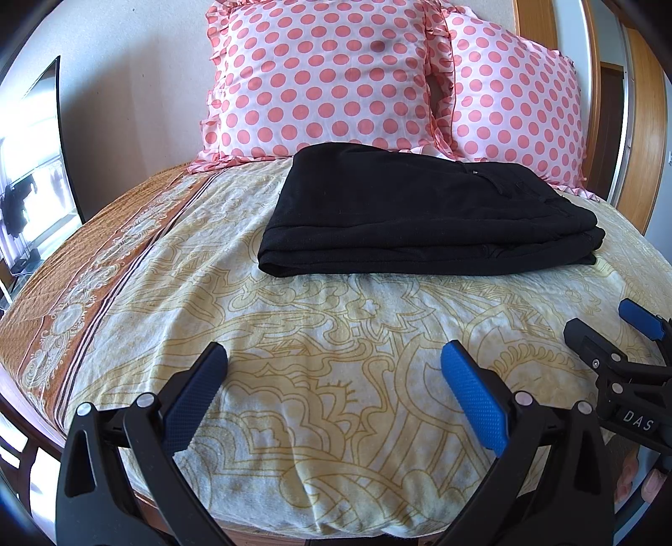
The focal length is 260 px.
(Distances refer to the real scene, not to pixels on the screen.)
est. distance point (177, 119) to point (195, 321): 63 centimeters
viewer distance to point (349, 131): 40 centimeters
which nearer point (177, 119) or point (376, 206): point (376, 206)
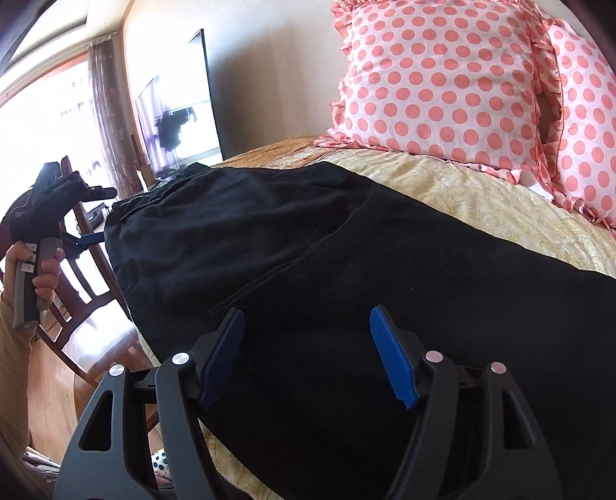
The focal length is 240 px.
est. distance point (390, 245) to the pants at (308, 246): 6 centimeters
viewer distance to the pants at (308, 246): 17 centimeters
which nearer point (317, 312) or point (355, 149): point (317, 312)
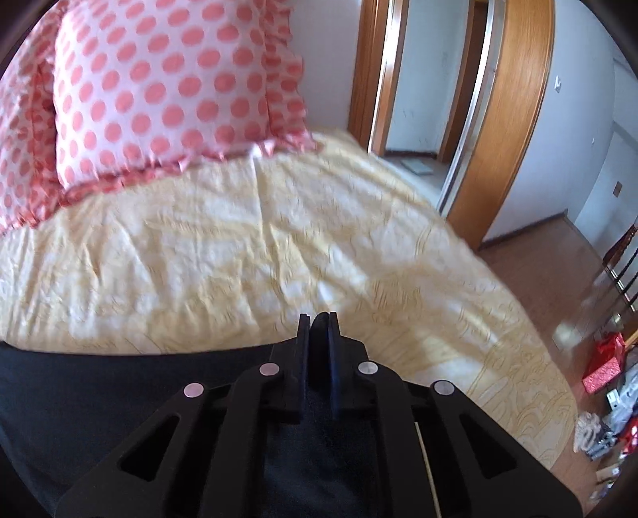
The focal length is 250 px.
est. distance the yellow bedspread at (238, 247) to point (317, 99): 41 centimeters
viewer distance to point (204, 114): 24 centimeters
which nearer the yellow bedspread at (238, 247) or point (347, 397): point (347, 397)
